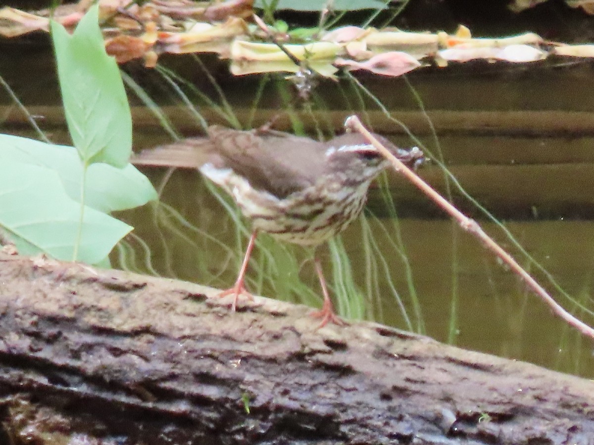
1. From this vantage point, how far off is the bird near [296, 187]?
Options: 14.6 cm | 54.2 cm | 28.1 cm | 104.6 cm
54.2 cm
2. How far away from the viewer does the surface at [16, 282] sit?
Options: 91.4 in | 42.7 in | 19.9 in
19.9 in
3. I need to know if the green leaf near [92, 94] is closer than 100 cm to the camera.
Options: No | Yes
Yes
